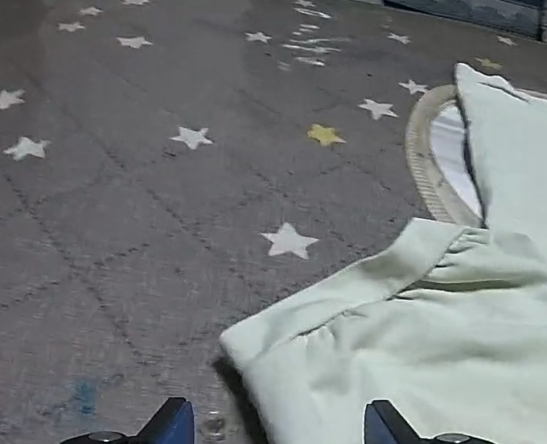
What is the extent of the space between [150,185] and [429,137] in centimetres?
18.1

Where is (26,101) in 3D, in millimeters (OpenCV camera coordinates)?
(-153, -77, 346)

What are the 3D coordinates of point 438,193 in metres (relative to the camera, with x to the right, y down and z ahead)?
(0.089, -0.016, 0.315)

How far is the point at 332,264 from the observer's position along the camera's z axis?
0.836 ft

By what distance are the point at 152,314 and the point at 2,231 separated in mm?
85

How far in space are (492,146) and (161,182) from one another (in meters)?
0.215

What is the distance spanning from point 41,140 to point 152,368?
170 mm

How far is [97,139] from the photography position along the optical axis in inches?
12.42

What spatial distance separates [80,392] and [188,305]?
56 millimetres

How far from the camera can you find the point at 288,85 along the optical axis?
1.318 feet

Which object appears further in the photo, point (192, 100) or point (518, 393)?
point (192, 100)

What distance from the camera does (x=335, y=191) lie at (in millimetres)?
300

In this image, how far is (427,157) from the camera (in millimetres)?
346

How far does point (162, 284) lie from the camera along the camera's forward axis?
23.2 centimetres

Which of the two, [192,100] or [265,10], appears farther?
[265,10]

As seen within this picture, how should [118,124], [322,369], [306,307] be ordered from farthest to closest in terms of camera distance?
[118,124], [306,307], [322,369]

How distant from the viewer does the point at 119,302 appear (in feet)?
0.723

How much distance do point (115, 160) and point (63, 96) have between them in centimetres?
8.8

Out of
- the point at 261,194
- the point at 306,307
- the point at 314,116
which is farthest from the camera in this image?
the point at 314,116

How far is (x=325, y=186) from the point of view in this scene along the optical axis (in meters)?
0.304

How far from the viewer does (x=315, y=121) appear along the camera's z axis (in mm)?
362

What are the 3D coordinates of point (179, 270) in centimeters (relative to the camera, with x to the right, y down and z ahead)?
(-3.8, 1.9, 23.9)

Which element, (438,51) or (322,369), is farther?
(438,51)
